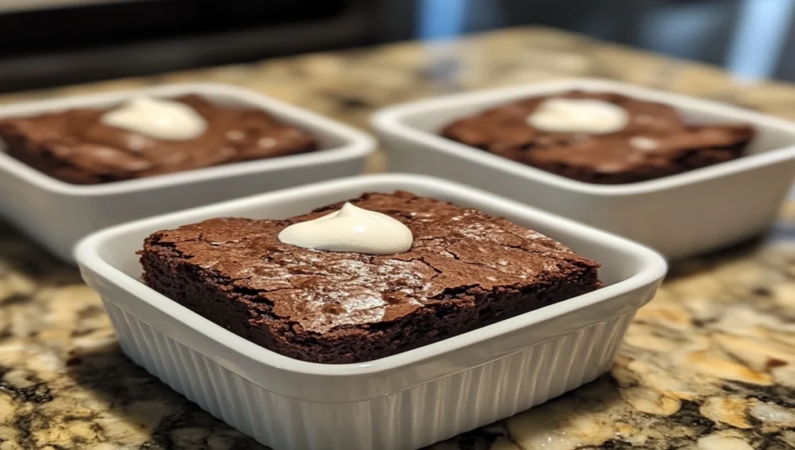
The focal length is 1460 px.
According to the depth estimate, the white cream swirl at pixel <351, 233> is thirteen inches from the camera.
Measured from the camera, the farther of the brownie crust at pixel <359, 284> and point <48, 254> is point <48, 254>.
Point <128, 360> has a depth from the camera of fourteen inches.
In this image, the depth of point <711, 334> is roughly fifteen inches.
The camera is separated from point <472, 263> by thirteen inches.
